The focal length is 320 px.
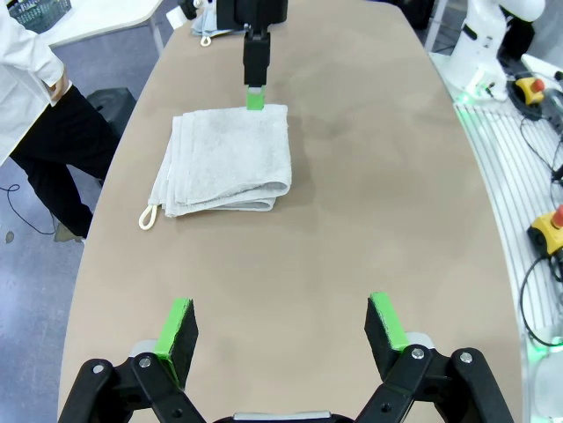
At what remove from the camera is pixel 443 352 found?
0.32 metres

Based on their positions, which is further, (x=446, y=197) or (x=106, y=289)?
(x=446, y=197)

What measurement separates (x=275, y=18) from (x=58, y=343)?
1.51m

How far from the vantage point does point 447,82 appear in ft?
2.48

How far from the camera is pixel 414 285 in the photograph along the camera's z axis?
36.5 centimetres

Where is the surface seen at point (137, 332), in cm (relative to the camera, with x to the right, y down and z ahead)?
(-17.1, 13.7, 33.8)

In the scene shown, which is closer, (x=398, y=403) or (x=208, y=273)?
(x=398, y=403)

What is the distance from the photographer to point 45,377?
3.406ft

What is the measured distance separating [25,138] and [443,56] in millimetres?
1268

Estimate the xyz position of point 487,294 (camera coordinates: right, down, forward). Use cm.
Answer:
(27.4, 10.2, 35.3)

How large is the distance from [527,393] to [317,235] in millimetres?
506

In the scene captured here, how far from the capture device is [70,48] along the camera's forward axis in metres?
2.32

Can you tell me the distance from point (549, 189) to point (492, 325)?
53.7 cm

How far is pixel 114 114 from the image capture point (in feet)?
3.87

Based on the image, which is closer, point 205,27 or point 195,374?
point 195,374

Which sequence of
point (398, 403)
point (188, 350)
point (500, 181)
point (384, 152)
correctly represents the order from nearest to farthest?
point (398, 403), point (188, 350), point (384, 152), point (500, 181)

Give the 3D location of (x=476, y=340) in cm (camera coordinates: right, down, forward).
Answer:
(24.4, 15.3, 32.6)

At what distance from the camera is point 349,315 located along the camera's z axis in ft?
1.15

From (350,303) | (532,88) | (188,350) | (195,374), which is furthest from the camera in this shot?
(532,88)

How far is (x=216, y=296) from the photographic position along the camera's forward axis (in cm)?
36.1

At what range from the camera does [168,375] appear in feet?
0.27

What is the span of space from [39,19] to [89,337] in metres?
1.21

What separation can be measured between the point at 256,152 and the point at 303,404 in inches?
13.38
